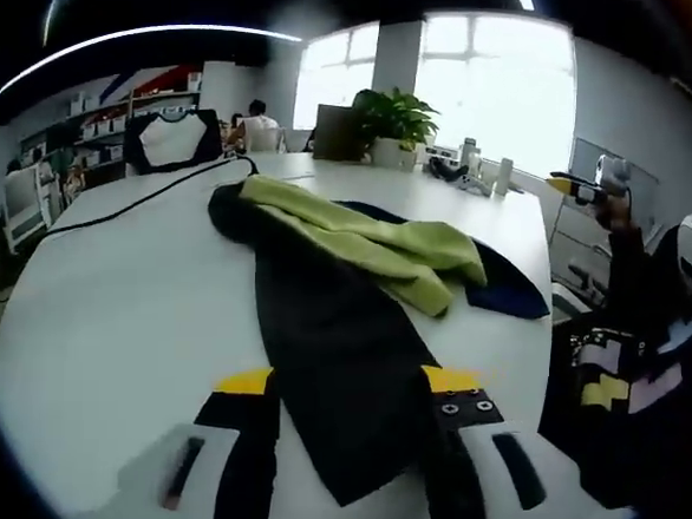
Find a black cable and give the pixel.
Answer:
[141, 201]

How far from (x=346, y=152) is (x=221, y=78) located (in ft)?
15.700

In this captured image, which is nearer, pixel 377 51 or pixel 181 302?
pixel 181 302

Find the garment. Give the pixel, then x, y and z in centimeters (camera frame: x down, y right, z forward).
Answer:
(341, 287), at (2.1, -0.3, 18.8)

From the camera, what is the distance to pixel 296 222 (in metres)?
0.260

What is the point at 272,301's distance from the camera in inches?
6.78

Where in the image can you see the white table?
[117, 299]

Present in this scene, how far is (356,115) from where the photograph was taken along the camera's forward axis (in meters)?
0.950

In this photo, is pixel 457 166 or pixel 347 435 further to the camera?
pixel 457 166

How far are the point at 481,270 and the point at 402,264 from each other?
7.9cm

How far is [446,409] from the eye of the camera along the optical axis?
71mm

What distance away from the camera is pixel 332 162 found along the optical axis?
0.985 metres

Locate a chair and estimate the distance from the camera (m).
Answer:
[174,139], 0.798 m

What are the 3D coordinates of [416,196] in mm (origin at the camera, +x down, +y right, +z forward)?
(-149, 165, 555)

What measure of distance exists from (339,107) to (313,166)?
0.370 metres

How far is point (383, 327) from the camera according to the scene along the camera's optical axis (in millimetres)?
158

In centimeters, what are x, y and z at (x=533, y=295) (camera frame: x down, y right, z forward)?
(3.5, 18.3, 19.1)

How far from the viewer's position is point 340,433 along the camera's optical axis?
0.309ft

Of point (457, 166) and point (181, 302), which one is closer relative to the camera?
point (181, 302)

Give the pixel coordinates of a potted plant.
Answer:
[395,116]

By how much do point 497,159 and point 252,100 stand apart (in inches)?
190.95

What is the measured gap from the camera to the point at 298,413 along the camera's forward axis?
10.2 cm
